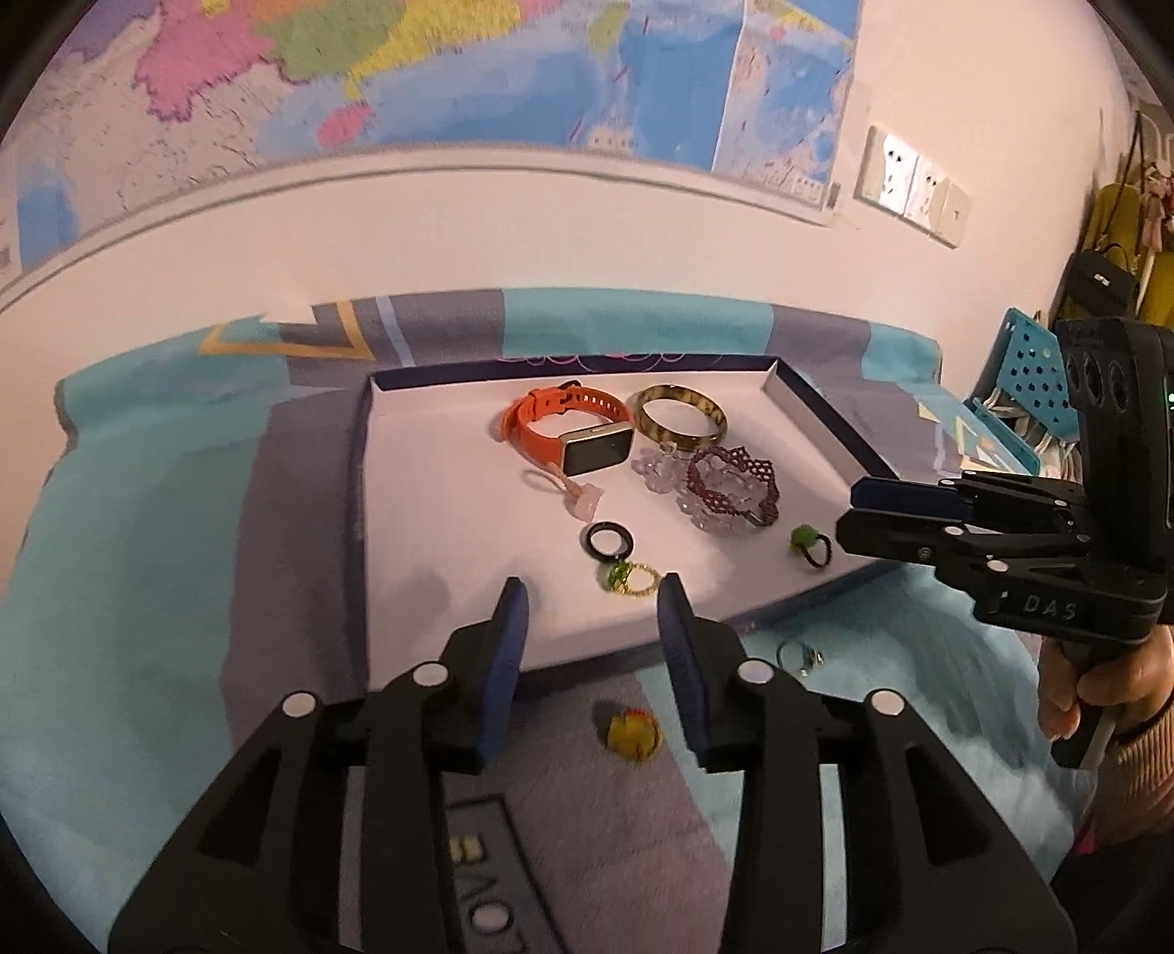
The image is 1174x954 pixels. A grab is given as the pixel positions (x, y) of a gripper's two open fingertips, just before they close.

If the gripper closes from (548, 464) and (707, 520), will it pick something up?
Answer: No

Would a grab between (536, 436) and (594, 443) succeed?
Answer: No

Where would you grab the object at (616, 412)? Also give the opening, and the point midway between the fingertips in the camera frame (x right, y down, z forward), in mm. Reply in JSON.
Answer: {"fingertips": [[486, 426], [645, 454]], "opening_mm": 90, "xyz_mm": [-14, -19, 250]}

